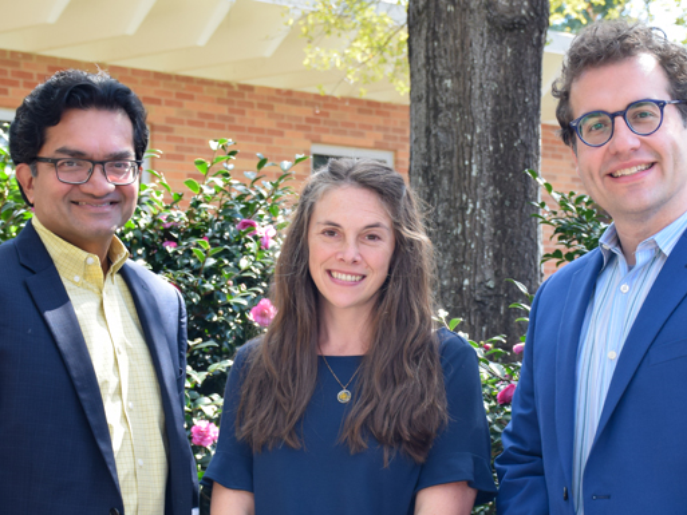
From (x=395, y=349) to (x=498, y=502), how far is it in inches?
19.1

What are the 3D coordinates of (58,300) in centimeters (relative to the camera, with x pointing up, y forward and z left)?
(-12, 217, 78)

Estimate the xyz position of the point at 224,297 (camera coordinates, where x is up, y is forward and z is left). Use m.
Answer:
(-0.18, 3.52, 0.53)

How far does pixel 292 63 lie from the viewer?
26.2 ft

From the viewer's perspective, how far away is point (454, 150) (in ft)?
12.9

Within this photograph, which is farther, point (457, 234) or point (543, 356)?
point (457, 234)

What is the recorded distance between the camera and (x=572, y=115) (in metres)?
2.02

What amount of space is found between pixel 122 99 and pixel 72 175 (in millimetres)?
275

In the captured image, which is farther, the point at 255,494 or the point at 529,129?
the point at 529,129

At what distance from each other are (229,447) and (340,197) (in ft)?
2.46

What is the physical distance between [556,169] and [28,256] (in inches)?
351

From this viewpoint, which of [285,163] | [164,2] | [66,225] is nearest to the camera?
[66,225]

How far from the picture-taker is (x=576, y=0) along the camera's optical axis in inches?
291

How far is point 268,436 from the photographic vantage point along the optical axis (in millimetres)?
2071

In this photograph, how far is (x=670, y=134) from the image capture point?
1.83 m

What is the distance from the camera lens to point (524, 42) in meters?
3.92

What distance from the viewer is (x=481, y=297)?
383cm

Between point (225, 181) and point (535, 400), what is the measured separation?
222 centimetres

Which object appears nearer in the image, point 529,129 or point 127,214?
point 127,214

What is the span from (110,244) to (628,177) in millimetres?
1539

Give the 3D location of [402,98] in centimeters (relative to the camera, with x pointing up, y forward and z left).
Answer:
(184, 904, -68)

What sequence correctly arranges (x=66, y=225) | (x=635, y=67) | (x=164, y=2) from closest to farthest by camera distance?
(x=635, y=67) < (x=66, y=225) < (x=164, y=2)

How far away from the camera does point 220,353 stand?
12.0 feet
